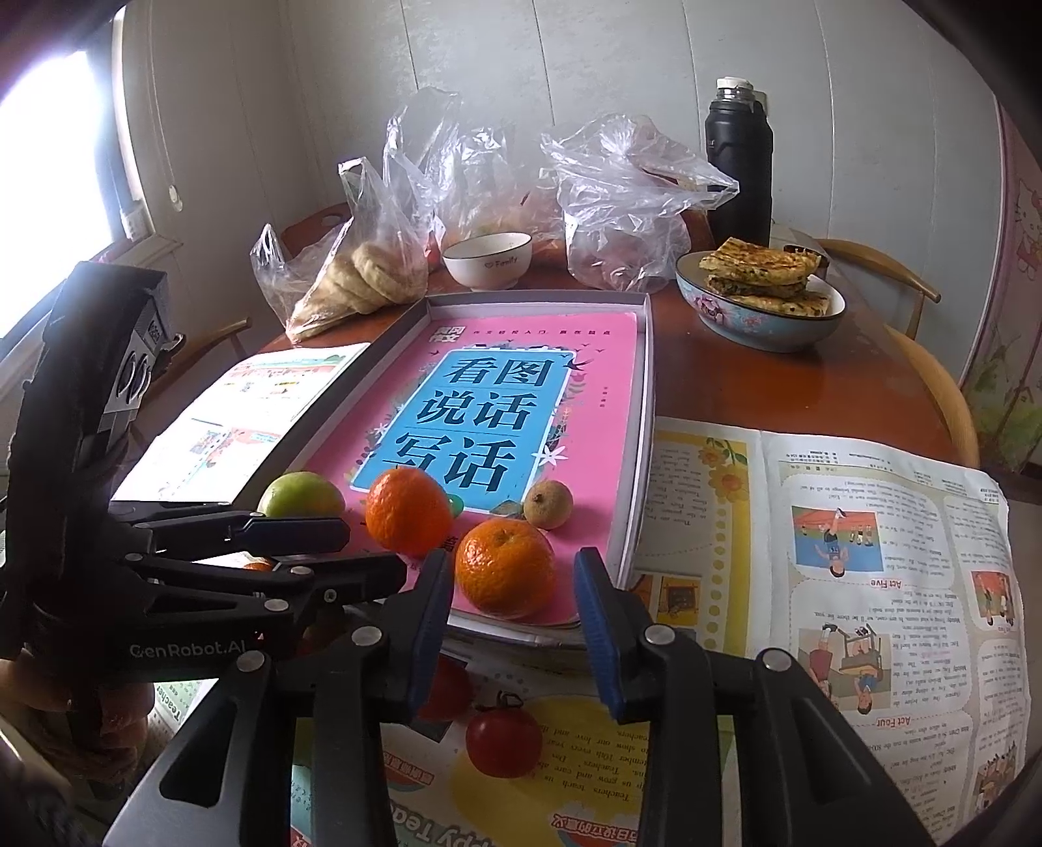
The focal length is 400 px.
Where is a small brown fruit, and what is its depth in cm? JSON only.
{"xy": [548, 501], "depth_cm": 18.3}
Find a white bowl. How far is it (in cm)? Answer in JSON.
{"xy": [486, 262], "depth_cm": 41.8}
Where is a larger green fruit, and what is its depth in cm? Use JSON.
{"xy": [301, 492], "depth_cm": 18.9}
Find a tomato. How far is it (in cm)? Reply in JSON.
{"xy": [450, 698], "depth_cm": 13.1}
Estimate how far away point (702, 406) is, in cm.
26.2
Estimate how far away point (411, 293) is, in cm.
47.7
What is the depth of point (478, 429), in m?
0.258
